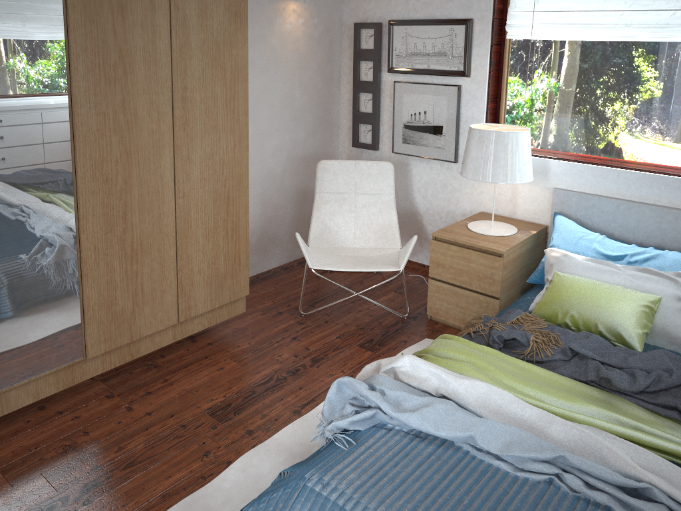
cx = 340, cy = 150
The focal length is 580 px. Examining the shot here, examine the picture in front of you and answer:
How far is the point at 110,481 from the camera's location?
2036mm

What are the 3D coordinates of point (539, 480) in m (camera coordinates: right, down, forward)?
(0.57, 0.94, 1.66)

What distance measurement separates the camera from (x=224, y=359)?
9.33ft

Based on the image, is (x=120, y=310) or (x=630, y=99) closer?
(x=120, y=310)

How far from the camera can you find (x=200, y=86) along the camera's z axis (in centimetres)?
265

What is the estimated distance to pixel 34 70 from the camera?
210 centimetres

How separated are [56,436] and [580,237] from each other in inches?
102

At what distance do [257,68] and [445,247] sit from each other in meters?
1.61

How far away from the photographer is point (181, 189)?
264 centimetres

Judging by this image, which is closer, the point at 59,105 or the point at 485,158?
the point at 59,105

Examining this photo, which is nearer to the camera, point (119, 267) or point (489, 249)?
point (119, 267)

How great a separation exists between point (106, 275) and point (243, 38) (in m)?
1.24

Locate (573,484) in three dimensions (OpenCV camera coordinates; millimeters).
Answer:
(650, 933, 1619)

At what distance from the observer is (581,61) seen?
11.0 ft

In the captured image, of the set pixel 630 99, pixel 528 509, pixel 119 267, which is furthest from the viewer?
pixel 630 99

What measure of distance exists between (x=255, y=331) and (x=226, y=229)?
0.64 m

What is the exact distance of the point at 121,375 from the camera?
2.69 m

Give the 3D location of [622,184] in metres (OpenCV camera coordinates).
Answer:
(1.53, 0.19, 3.15)

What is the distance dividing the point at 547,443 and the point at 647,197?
5.85ft

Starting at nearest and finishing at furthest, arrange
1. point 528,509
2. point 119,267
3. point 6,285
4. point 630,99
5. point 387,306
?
point 528,509, point 6,285, point 119,267, point 630,99, point 387,306

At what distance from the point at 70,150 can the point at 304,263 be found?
2.21m

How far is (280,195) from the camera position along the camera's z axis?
399cm

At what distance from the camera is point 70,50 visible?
85.9 inches
